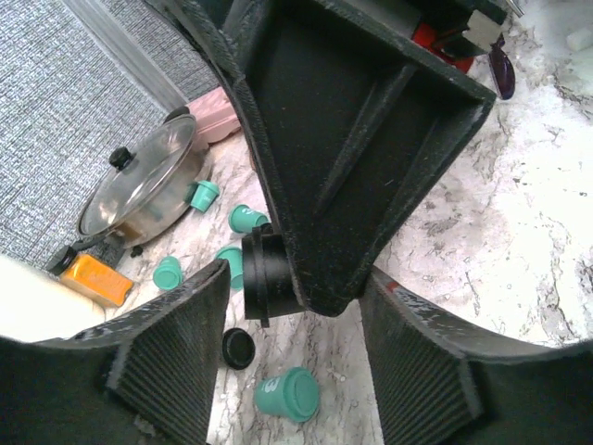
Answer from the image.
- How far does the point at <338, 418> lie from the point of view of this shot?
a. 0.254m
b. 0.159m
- a
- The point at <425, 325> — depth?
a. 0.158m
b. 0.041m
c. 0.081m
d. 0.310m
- c
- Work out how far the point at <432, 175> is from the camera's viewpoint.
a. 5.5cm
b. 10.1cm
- b
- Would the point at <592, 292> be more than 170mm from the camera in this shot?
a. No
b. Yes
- b
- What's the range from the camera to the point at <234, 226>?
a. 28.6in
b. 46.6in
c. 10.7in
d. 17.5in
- d
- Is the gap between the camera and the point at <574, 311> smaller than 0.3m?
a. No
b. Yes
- b
